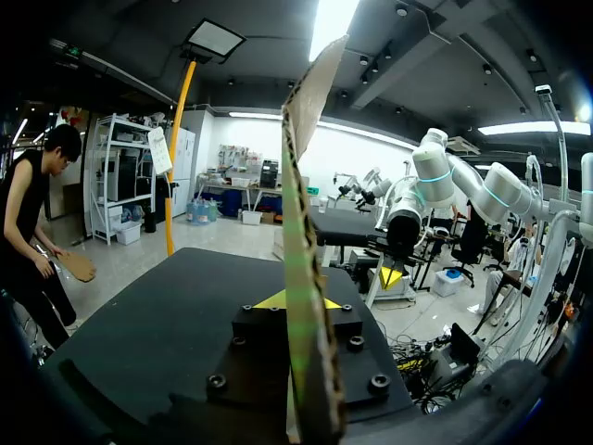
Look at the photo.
| camera-to-point 232,100 distance | 13.5 feet |
| relative depth point 335,172 wrt point 334,247 | 11.0 feet |
| point 327,174 observed depth | 15.7 feet |
| est. distance point 335,172 to point 334,247 | 12.1 feet |
| point 388,120 range from camera | 13.8 feet |
| camera-to-point 334,98 distance | 13.6 feet |
| sensor-to-point 268,142 distance | 15.4 feet |
